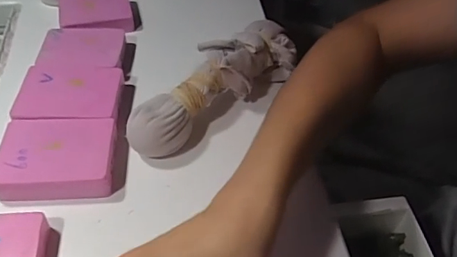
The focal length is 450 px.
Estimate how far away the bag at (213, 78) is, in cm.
35.8
